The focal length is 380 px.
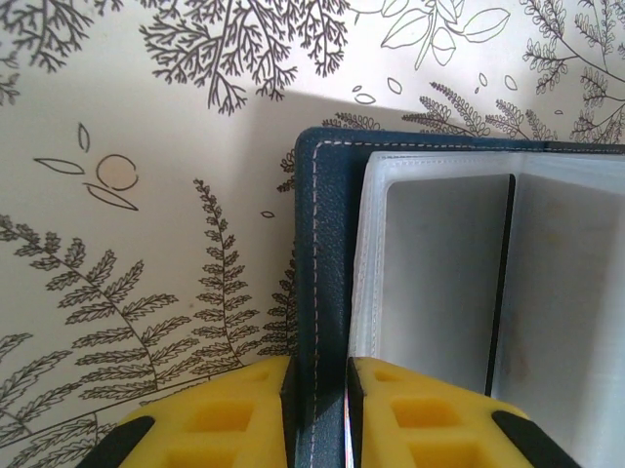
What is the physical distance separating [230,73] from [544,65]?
110mm

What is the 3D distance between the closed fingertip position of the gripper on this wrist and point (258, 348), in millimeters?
18

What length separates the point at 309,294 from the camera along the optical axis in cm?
8.3

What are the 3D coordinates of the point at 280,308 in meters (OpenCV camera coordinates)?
(-0.009, 0.019, 0.100)

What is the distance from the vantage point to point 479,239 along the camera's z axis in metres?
0.11

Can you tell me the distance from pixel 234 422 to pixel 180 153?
0.06 m

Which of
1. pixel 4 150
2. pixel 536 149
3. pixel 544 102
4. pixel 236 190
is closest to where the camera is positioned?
pixel 4 150

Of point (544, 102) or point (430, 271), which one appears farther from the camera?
point (544, 102)

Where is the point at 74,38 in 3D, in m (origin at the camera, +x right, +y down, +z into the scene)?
(-0.044, -0.036, 0.069)

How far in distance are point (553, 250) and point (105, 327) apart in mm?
115

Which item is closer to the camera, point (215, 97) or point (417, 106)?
point (215, 97)

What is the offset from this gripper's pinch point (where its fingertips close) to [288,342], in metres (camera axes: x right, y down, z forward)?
(-0.009, -0.005, 0.009)

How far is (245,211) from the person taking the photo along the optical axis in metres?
0.09

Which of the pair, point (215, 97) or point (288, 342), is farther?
point (288, 342)

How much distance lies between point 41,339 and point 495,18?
0.14 metres

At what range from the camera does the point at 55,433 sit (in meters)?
0.08

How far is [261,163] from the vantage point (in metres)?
0.09

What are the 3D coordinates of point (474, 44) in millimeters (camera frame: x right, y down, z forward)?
(47, -57, 113)

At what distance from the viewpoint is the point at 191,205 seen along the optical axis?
0.276 ft

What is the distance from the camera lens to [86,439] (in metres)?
0.08

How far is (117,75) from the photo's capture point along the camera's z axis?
7.3 centimetres

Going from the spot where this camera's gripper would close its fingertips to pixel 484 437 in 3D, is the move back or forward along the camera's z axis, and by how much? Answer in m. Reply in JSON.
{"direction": "back", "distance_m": 0.038}

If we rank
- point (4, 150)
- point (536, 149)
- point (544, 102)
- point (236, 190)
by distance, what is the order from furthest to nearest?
1. point (544, 102)
2. point (536, 149)
3. point (236, 190)
4. point (4, 150)

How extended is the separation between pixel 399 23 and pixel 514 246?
2.84 inches

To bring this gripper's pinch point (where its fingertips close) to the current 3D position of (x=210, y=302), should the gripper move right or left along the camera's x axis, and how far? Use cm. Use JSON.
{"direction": "left", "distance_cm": 2.7}

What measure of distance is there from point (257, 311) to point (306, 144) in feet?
0.15

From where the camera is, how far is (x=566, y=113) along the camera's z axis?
140mm
